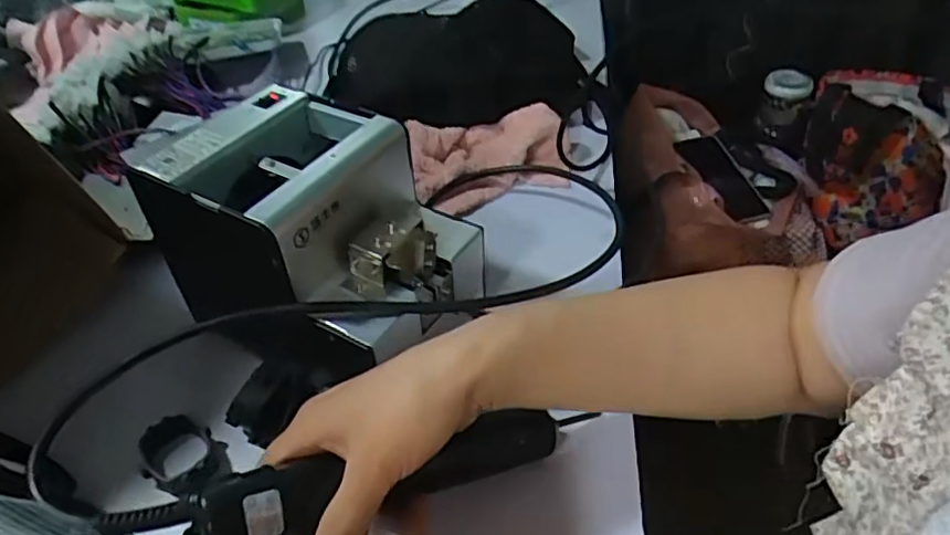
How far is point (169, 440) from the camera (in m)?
0.397
